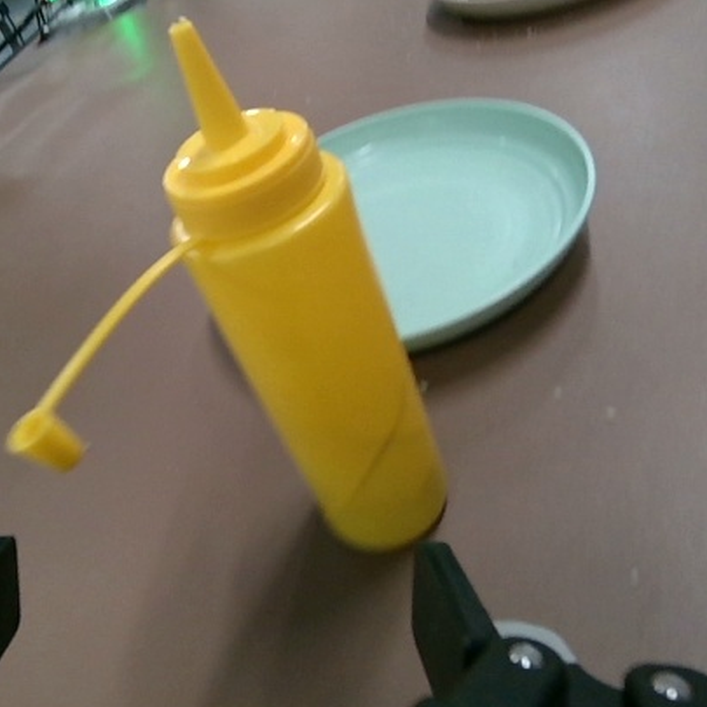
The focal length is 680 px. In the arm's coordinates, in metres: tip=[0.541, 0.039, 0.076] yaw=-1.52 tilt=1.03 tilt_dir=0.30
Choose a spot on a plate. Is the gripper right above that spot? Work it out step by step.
Plate: pixel (473, 191)
Going straight down, the gripper lands at: (331, 676)
Error right in the image ≈ 0.103 m
Error up in the image ≈ 0.228 m
Image right, in the arm's axes = (cos(yaw), sin(yaw)) = (cos(-1.52), sin(-1.52)) = (0.051, -0.999)
Image up, in the arm's axes = (-sin(yaw), cos(yaw)) = (0.999, 0.051)
Move = error right · image right + error up · image up = 0.103 · (0.051, -0.999) + 0.228 · (0.999, 0.051) = (0.233, -0.091) m
Goal = tip + move = (0.541, 0.039) + (0.233, -0.091) = (0.774, -0.052) m
Distance to move = √(0.233² + (-0.091)²) = 0.250 m
Lined up (within 0.02 m)? 0.250 ≥ 0.02, so no
